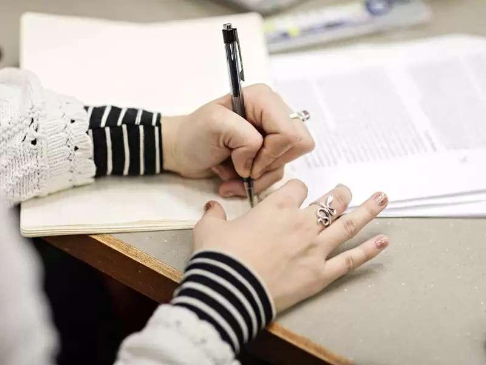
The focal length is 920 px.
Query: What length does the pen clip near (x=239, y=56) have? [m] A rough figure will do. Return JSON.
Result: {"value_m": 0.04}
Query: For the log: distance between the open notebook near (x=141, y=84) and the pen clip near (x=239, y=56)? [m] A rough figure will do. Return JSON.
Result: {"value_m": 0.14}
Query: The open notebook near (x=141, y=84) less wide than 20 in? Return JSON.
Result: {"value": true}
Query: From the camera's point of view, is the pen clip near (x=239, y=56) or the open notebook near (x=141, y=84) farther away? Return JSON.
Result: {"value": "open notebook"}
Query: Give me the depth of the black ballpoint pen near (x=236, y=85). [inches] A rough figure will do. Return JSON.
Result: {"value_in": 26}
